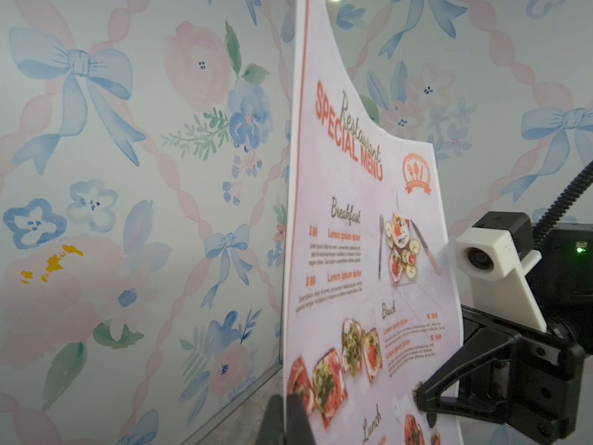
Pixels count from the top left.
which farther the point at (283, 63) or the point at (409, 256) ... the point at (283, 63)
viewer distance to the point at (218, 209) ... 62.5 centimetres
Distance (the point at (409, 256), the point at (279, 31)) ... 69.4 centimetres
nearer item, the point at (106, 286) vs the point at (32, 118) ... the point at (32, 118)
